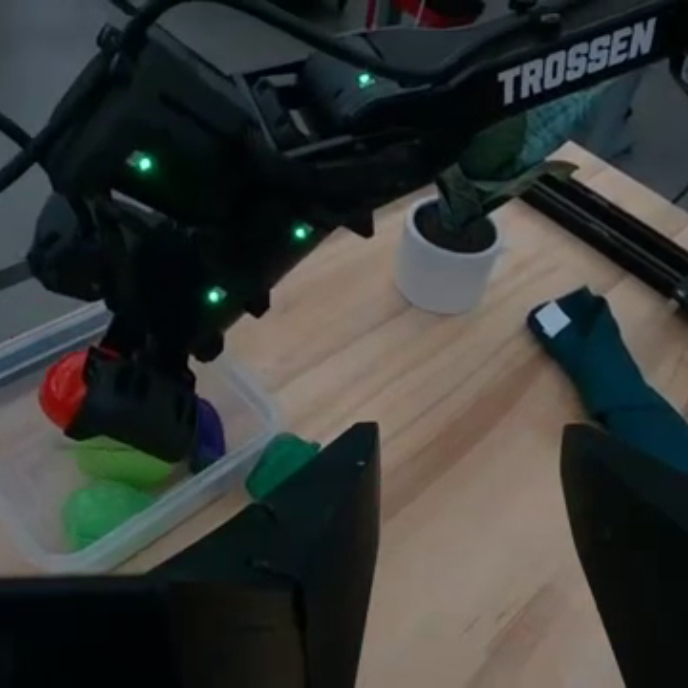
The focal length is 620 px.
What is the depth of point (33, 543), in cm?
33.7
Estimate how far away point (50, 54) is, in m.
2.426
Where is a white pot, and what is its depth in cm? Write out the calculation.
Pixel: (440, 276)
Edges: (402, 242), (489, 278)
Span in pixels = √((489 - 402)² + (278 - 242)²) = 94 px
Actual span ≈ 9.1 cm
Depth = focal length · actual span / span in pixels = 620 · 9.1 / 94 = 60.0 cm
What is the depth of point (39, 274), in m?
0.299
